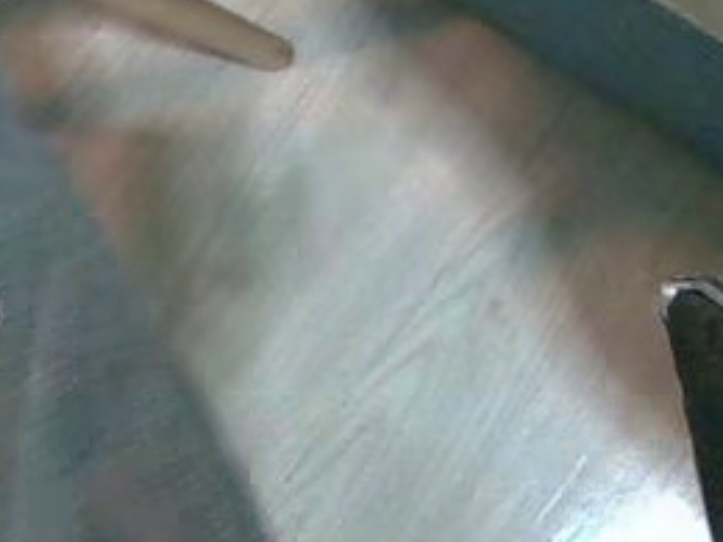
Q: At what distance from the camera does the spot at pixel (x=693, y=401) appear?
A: 11.3 cm.
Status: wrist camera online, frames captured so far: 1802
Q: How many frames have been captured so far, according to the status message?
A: 1802 frames
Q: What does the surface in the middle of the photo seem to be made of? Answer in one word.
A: Metal
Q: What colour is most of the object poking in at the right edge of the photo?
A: Black
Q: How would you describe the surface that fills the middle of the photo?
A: Pale, shiny and streaked
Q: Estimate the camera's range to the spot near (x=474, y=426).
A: 66.2 cm.
